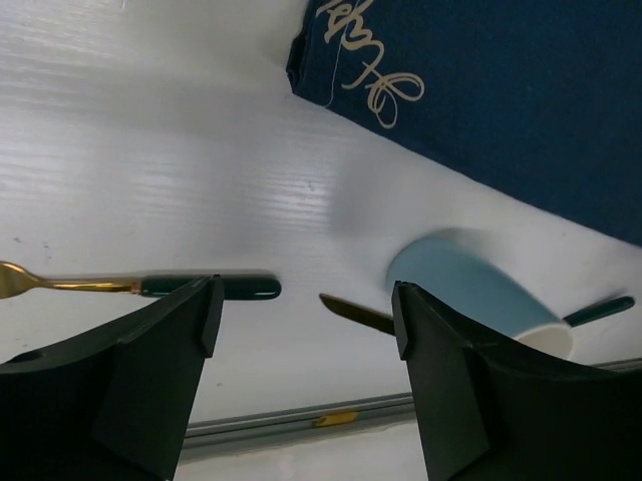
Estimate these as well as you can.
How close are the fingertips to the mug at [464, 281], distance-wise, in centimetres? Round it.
13cm.
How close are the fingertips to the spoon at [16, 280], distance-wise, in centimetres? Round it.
16cm.
